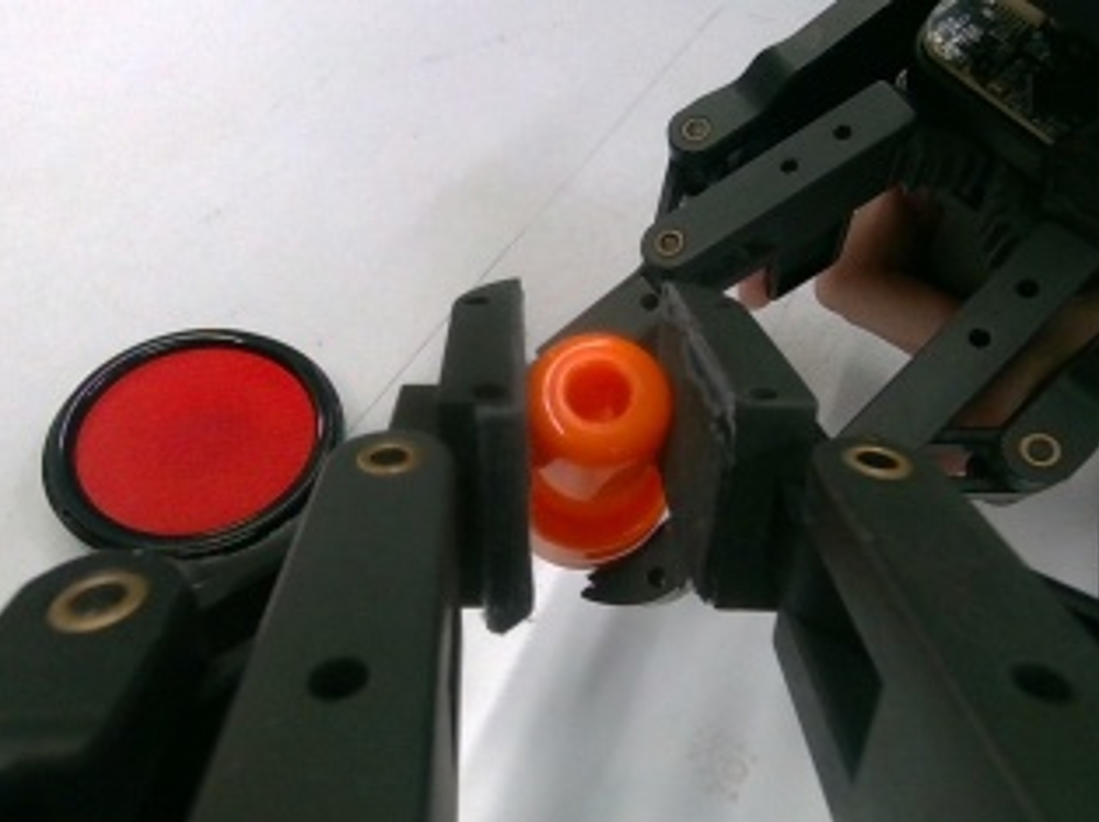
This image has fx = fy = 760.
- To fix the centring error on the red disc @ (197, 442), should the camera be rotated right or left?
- left
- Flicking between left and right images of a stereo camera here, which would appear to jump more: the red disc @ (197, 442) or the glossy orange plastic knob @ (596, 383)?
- the glossy orange plastic knob
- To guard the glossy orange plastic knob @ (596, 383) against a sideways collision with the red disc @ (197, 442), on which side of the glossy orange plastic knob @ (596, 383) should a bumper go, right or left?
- left
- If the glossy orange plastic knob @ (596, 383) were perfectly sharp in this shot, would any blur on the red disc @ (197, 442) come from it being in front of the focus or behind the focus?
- behind the focus
